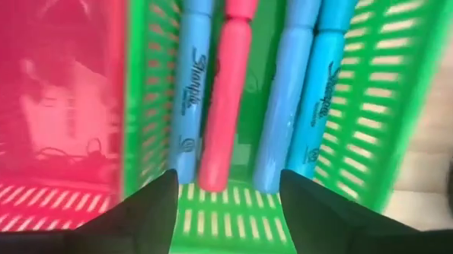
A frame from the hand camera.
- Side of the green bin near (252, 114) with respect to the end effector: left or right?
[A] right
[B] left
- A
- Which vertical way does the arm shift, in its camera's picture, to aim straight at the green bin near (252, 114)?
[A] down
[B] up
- B
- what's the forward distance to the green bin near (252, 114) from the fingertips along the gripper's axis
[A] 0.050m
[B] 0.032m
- A
